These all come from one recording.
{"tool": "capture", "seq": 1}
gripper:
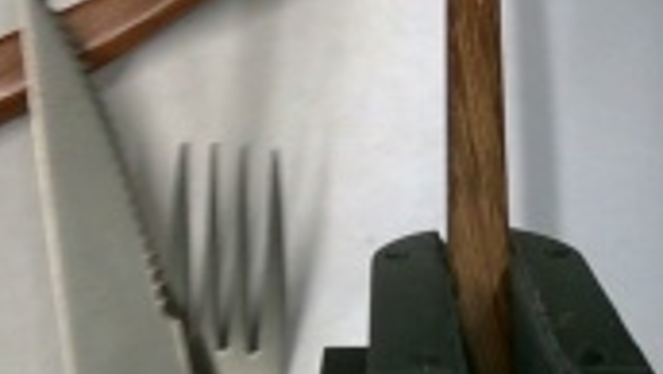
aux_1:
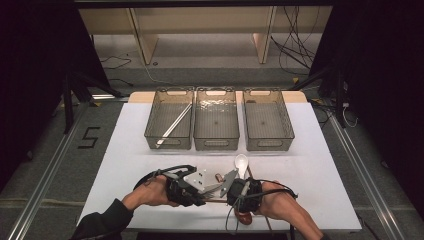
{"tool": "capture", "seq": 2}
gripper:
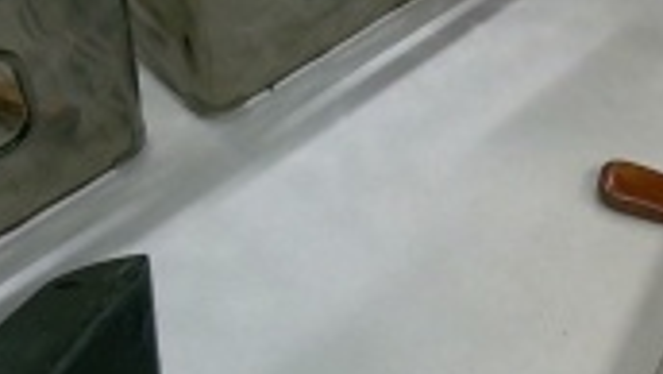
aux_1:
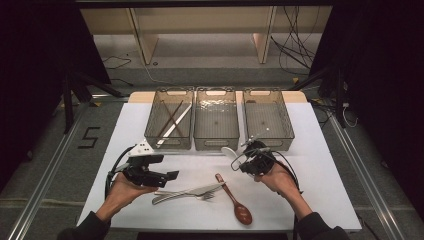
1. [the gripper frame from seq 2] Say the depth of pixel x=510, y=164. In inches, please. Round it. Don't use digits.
Ten inches.
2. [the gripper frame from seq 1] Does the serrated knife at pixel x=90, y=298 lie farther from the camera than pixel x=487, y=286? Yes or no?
Yes.
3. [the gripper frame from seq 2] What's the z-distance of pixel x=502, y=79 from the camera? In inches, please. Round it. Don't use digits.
Eleven inches.
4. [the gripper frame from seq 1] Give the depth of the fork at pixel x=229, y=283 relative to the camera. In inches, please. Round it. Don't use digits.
Seven inches.
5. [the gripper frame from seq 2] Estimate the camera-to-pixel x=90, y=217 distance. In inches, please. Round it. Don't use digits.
Nine inches.
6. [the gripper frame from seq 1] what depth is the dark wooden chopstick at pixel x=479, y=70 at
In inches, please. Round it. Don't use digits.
Four inches.
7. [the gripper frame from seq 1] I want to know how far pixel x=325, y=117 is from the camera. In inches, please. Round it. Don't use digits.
Seven inches.
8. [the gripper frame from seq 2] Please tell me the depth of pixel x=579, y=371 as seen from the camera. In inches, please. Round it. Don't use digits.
Nine inches.
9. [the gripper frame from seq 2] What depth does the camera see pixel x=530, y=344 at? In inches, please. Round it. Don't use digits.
Nine inches.
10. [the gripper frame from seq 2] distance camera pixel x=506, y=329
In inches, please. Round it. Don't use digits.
Nine inches.
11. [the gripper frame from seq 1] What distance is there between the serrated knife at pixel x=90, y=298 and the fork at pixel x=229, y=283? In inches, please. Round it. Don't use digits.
One inch.
